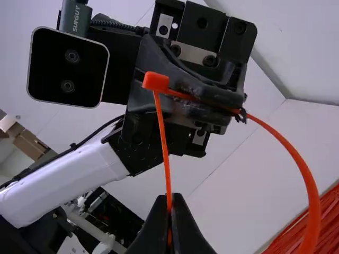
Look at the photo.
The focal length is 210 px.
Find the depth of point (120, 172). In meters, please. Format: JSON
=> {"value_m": 0.243}
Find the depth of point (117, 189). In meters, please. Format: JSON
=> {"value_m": 0.843}
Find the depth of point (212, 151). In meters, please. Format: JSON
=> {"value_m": 0.841}
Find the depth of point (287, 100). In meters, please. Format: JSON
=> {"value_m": 0.823}
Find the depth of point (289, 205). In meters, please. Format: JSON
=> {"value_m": 0.500}
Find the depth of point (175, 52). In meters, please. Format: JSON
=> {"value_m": 0.119}
